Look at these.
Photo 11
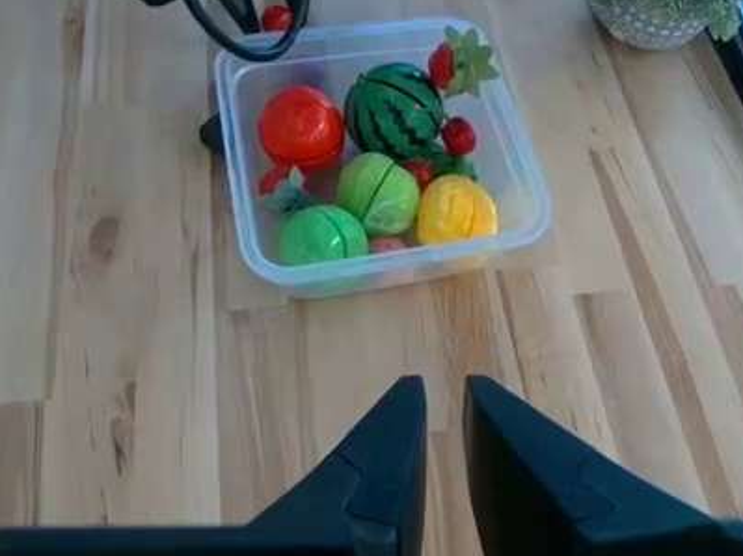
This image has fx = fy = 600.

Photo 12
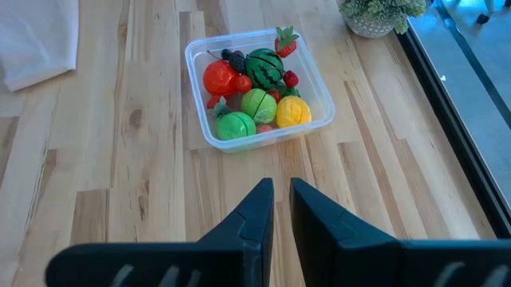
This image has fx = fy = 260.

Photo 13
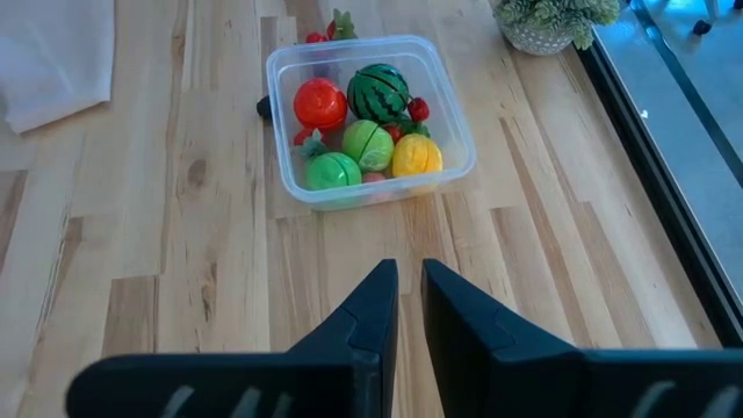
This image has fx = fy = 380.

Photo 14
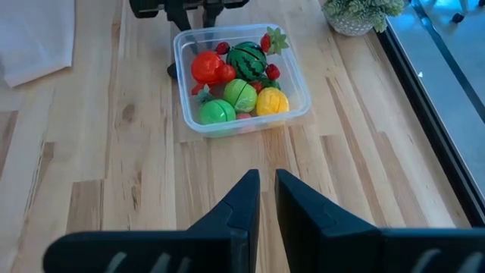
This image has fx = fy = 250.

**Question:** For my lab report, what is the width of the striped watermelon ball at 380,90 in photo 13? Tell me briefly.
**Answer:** I'd put it at 6.3 cm.

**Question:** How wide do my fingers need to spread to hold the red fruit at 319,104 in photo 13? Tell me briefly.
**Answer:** About 5.6 cm across.

